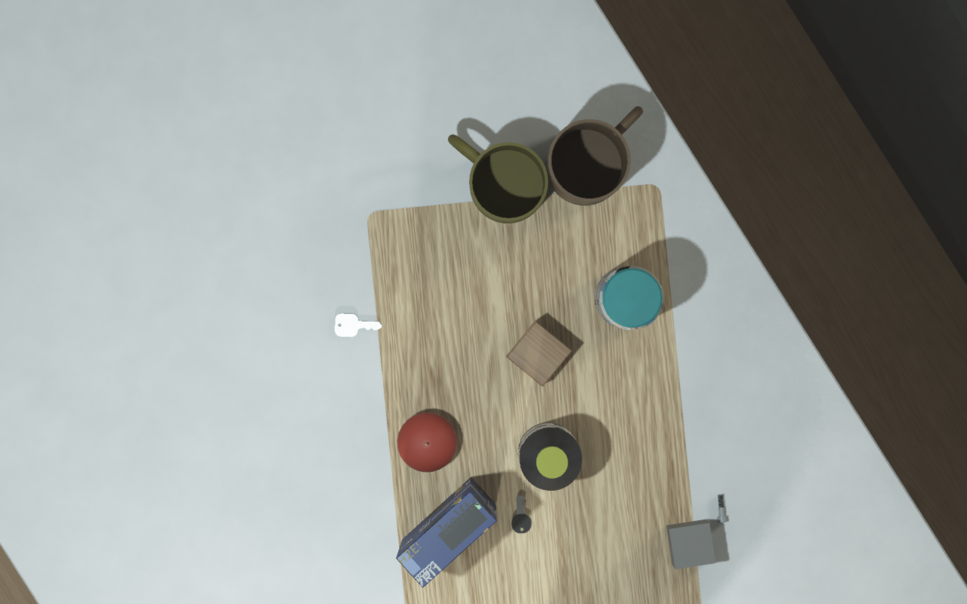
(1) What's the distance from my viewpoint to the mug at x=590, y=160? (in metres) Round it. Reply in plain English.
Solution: Its depth is about 2.5 metres.
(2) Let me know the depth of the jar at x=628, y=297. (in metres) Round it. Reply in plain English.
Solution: 2.4 metres from the camera.
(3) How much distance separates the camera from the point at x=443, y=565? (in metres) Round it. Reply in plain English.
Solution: Its depth is about 2.3 metres.
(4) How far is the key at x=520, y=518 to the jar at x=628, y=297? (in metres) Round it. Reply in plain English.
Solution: Around 0.3 metres, point to point.
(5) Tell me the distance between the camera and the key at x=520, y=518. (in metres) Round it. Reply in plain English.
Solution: It's about 2.5 metres away.
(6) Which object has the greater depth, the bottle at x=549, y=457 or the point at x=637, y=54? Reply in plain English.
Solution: It would be the point at x=637, y=54.
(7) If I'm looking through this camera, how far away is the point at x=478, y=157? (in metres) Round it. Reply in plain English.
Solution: The depth is 2.4 metres.
